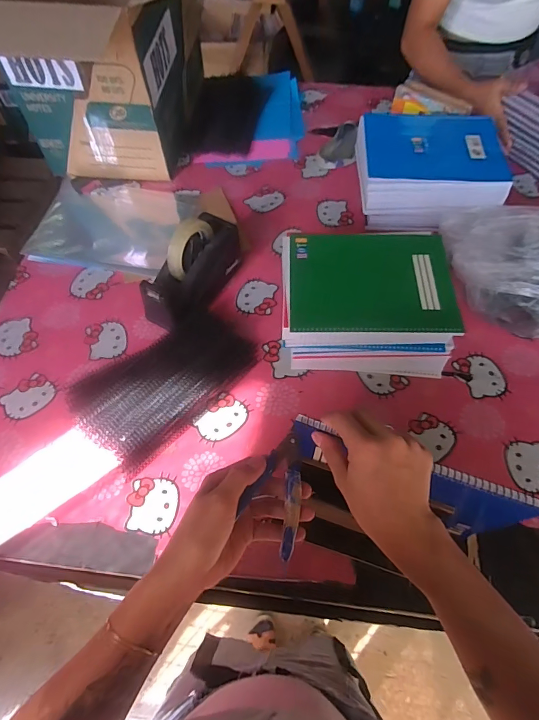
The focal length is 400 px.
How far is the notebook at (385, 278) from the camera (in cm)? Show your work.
Edge pixels: (284, 284), (453, 284)
True span ~ 26.3 cm
Apparent span = 453 - 284 = 169 px
Depth = focal length * true span / apparent span = 400 * 26.3 / 169 = 62.2 cm
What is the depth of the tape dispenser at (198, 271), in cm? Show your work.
Edge pixels: (225, 220), (156, 325)
True span ~ 21.4 cm
Apparent span = sqrt((225 - 156)**2 + (325 - 220)**2) = 126 px
Depth = focal length * true span / apparent span = 400 * 21.4 / 126 = 67.9 cm
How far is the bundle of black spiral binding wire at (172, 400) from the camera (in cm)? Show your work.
Edge pixels: (93, 437), (228, 320)
True span ~ 28.5 cm
Apparent span = sqrt((228 - 93)**2 + (437 - 320)**2) = 179 px
Depth = focal length * true span / apparent span = 400 * 28.5 / 179 = 63.7 cm
